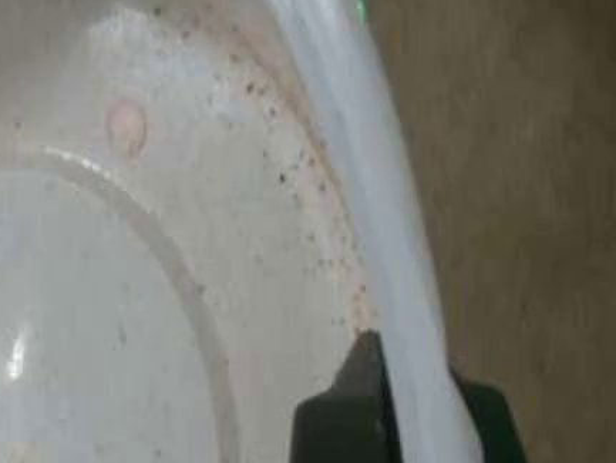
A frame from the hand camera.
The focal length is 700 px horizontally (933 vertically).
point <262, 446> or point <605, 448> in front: point <262, 446>
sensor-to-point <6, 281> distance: 18.6 centimetres
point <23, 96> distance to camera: 18.6 centimetres
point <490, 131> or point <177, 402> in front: point <177, 402>
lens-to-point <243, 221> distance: 17.5 centimetres
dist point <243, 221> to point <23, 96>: 6.4 centimetres
